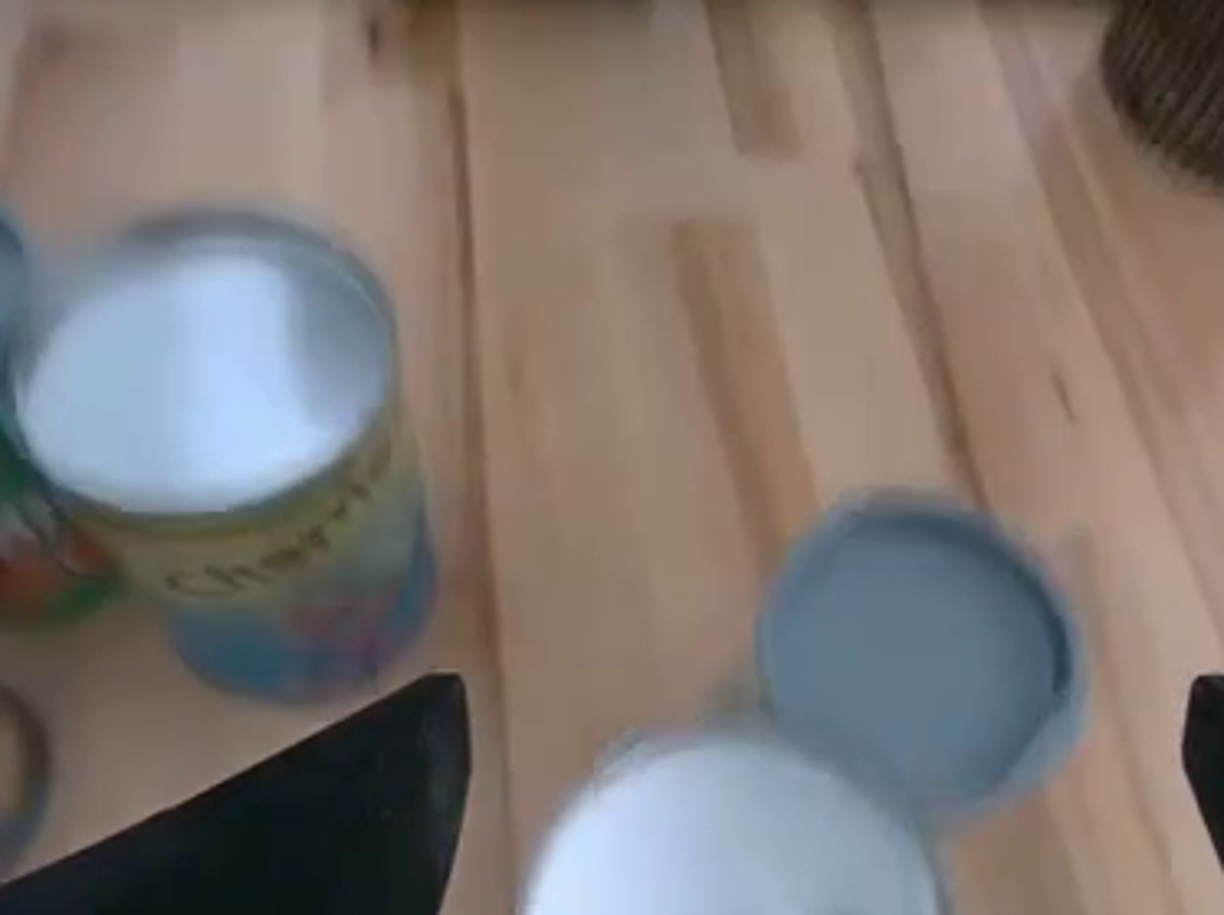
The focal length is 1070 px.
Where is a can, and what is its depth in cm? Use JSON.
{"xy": [201, 398], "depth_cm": 18.8}
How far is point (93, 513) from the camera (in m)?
0.18
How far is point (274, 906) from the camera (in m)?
0.07
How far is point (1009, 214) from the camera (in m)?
0.39
